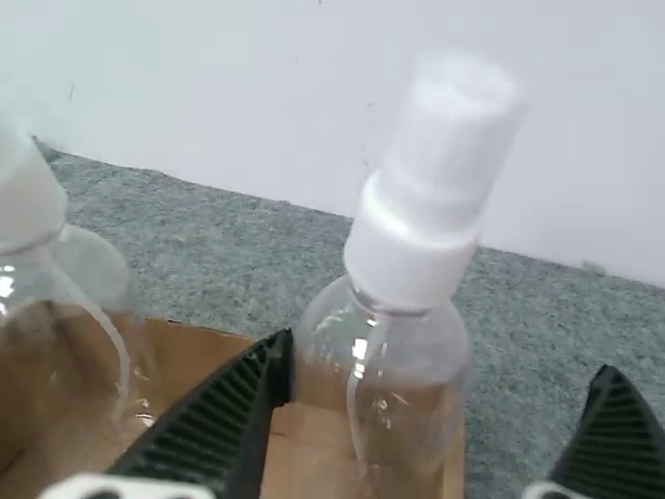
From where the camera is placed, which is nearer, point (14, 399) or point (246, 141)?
point (14, 399)

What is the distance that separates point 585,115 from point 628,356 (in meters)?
0.12

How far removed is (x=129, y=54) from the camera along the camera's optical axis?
30.1 centimetres

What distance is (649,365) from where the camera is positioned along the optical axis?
21.4cm

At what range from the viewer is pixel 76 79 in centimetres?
32.8

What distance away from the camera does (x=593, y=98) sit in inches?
8.70

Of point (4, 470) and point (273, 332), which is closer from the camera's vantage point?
point (4, 470)

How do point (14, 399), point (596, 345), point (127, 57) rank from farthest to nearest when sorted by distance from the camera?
point (127, 57)
point (596, 345)
point (14, 399)

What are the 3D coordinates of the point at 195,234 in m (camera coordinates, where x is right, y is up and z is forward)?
(-0.090, 0.010, 0.289)

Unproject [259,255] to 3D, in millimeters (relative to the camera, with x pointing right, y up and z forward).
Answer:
(-49, -3, 274)

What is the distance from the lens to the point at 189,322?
0.752 feet

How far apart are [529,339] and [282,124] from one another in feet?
0.61

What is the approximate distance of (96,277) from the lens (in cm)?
12.1

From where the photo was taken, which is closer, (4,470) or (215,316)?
(4,470)

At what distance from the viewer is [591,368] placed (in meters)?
0.21

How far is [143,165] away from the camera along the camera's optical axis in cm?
35.1

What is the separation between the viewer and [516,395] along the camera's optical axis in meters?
0.20

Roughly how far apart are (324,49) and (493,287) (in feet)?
0.52

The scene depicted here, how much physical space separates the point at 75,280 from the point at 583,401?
0.19m

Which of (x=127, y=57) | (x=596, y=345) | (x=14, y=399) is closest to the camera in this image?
(x=14, y=399)

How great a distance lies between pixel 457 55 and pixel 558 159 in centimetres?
7.4

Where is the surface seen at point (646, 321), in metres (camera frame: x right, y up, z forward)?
(0.153, -0.036, 0.237)

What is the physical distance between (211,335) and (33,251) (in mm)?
64
